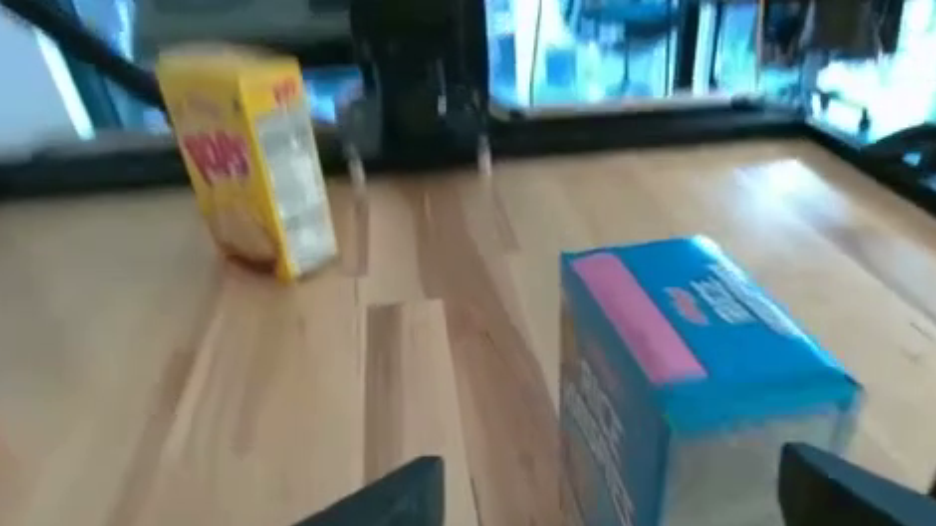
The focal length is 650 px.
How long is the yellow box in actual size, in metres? 0.132 meters.
